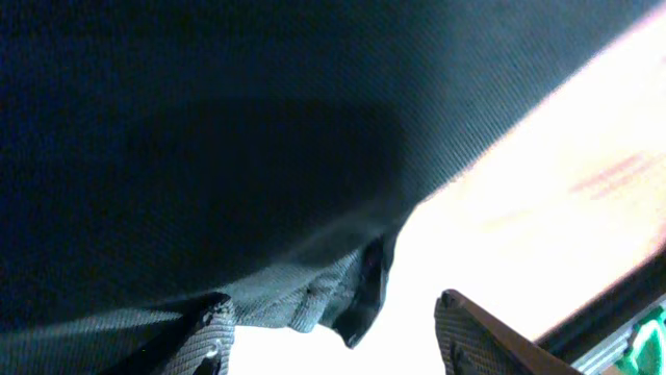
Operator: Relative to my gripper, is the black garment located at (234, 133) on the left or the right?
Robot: Left, no doubt.
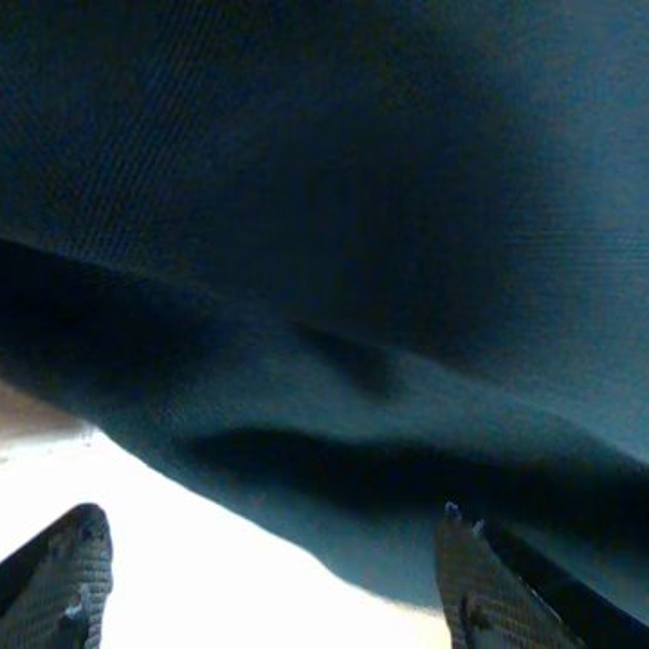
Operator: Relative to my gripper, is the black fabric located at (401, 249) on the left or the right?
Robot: Right, no doubt.
